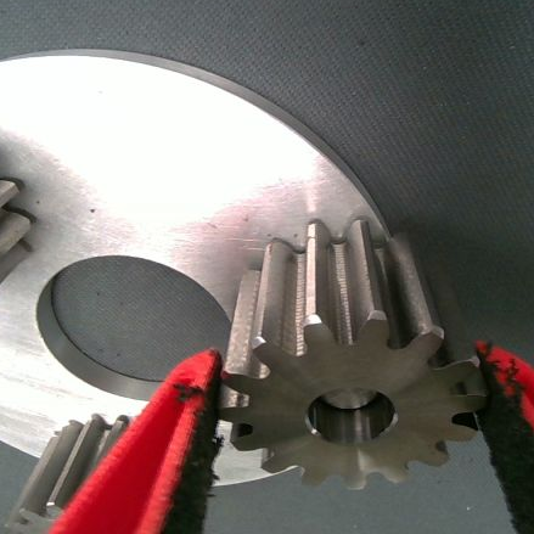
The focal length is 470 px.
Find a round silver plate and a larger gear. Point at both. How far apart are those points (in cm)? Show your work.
Round silver plate: at (140, 156), depth ≈ 9.5 cm
Larger gear: at (324, 411), depth ≈ 9.0 cm
Gap in the image plane ≈ 6.3 cm
Depth gap = 9.5 − 9.0 = 0.5 cm
Distance = √(gap in the image plane² + depth gap²) = √(6.3² + 0.5²) = 6.3 cm
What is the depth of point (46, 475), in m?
0.13
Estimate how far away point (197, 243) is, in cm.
10.6
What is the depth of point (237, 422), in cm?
8.5
